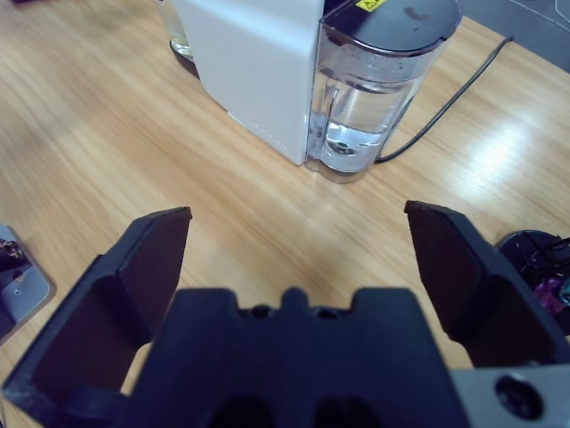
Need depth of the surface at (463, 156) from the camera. 0.343 meters.
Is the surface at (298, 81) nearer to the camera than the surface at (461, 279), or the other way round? The surface at (461, 279).
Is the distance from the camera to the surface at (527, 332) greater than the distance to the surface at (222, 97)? Nope.
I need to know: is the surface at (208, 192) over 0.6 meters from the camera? Nope.
